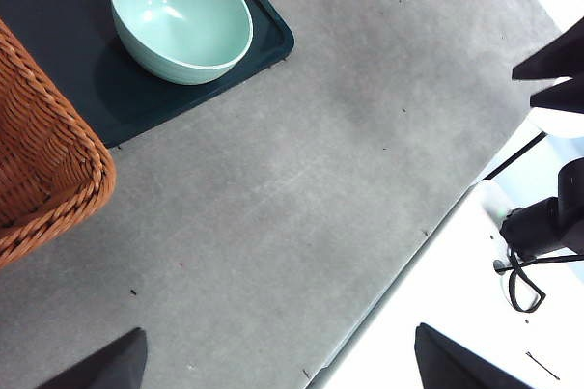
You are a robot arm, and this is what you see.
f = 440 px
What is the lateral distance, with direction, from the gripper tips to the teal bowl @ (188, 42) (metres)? left: 0.091 m
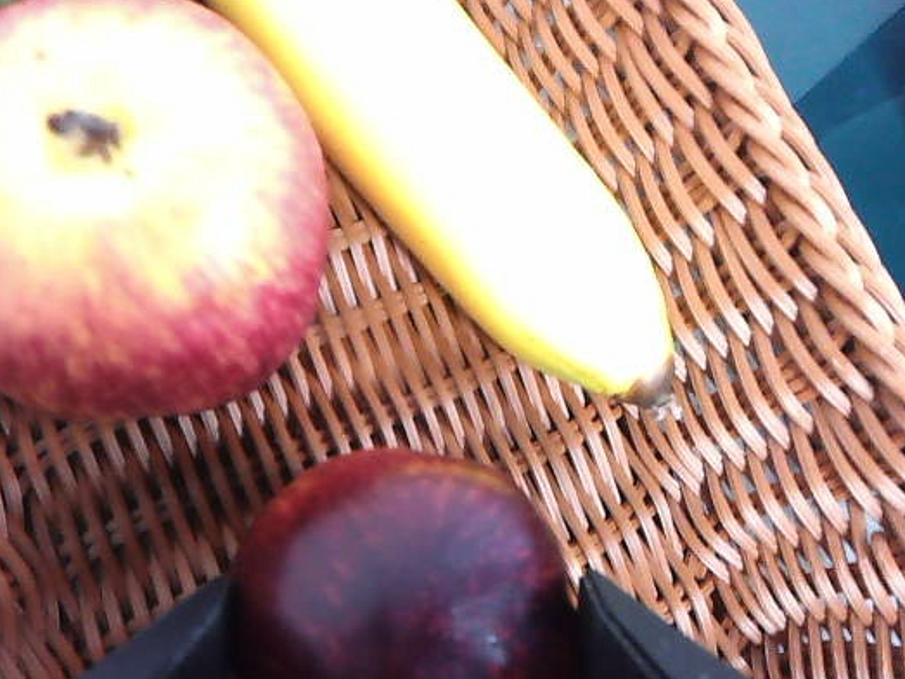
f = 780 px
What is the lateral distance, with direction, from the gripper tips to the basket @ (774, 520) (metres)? right: 0.074 m
